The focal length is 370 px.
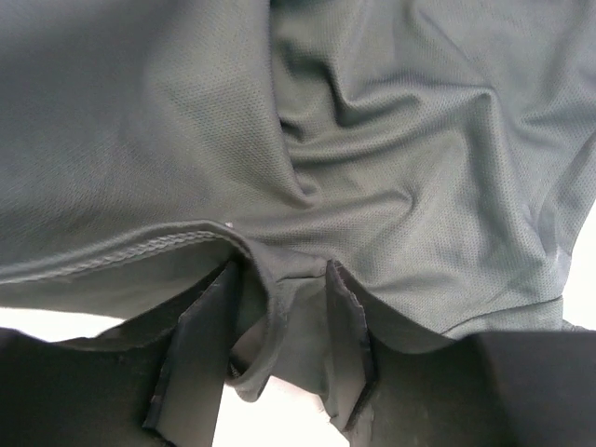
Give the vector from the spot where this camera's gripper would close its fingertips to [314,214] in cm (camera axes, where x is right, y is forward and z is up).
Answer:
(1.5, 4.2, 2.4)

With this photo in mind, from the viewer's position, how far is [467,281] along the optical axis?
194 millimetres

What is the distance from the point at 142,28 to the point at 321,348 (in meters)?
0.17

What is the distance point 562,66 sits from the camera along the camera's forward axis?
185 mm

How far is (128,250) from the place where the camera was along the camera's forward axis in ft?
0.43

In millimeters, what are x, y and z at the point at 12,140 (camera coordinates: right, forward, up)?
(-129, 162, 40)

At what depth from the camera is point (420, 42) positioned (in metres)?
0.19

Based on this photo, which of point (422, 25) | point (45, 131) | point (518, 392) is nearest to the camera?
point (518, 392)

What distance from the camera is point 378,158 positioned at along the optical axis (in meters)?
0.19

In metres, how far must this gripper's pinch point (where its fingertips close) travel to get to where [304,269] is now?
0.03

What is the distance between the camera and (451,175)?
0.19 metres

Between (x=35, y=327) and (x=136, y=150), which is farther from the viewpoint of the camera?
(x=35, y=327)

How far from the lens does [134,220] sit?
17.3 centimetres

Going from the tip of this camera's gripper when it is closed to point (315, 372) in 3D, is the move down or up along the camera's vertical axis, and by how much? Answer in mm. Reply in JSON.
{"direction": "down", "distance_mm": 59}

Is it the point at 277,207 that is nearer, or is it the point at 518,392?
the point at 518,392

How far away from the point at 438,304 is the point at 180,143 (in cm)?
15.4

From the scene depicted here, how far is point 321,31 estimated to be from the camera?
160 mm

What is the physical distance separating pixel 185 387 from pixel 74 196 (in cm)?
13.4

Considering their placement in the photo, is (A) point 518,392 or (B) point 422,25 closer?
(A) point 518,392

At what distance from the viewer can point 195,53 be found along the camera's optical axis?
14.5 cm

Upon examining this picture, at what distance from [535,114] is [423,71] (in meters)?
0.06

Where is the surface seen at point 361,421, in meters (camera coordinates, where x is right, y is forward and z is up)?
(0.012, 0.069, -0.037)

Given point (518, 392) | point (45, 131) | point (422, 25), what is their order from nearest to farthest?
1. point (518, 392)
2. point (45, 131)
3. point (422, 25)

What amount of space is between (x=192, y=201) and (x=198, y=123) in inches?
1.47

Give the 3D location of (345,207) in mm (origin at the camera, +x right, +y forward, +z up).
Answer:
(25, 194, 12)

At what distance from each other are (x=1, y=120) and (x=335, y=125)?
0.506 ft

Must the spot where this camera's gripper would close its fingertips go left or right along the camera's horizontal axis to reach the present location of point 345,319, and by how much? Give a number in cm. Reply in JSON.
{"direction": "right", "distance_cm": 1.8}
